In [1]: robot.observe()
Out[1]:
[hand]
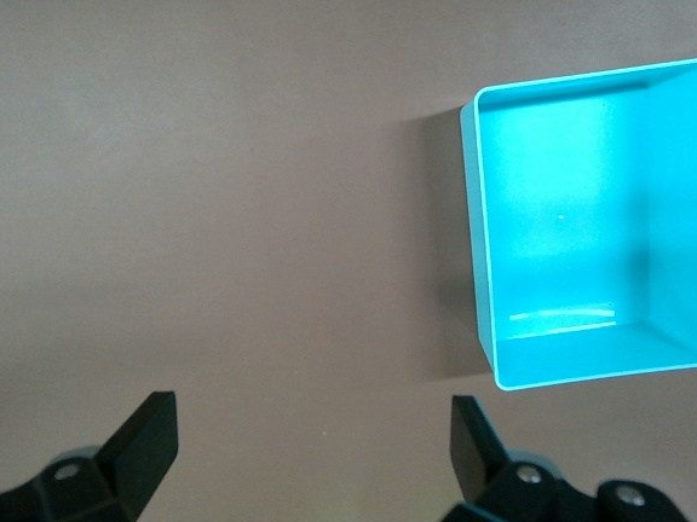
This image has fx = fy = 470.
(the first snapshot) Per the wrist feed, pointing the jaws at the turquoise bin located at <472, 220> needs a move up.
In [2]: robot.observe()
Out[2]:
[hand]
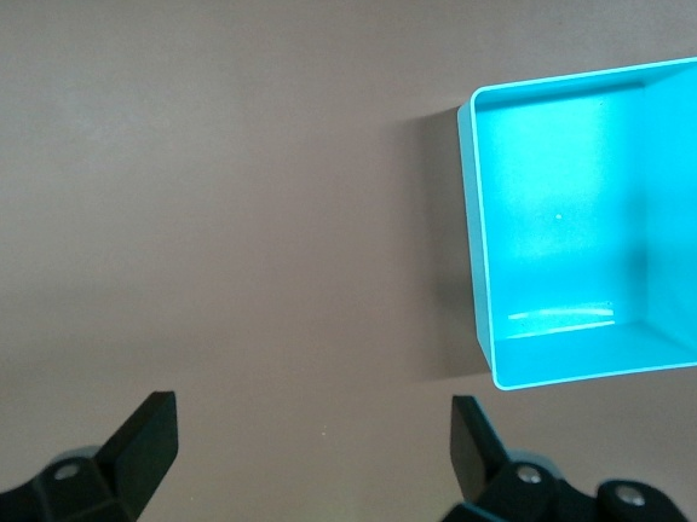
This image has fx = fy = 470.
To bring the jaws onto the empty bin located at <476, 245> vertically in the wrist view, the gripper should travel 0.3 cm up.
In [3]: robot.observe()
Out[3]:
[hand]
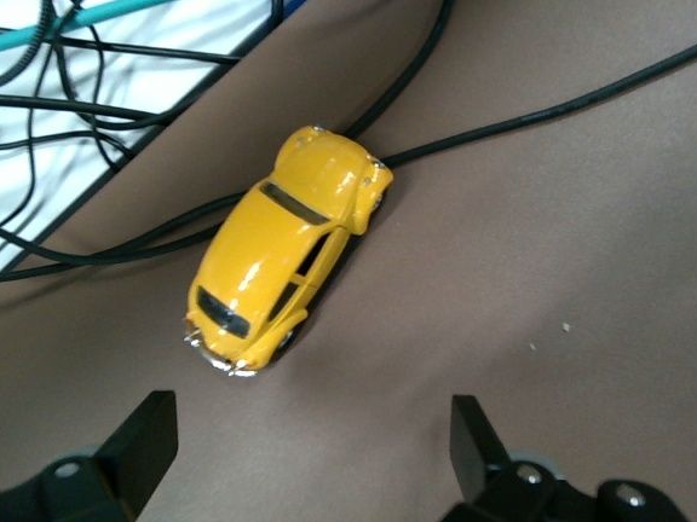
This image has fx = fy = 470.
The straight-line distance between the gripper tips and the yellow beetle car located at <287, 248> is 5.7 cm.
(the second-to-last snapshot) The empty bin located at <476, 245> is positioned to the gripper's right.
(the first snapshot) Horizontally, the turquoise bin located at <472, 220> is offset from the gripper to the right.
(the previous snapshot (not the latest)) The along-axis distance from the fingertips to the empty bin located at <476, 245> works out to 37.3 cm.
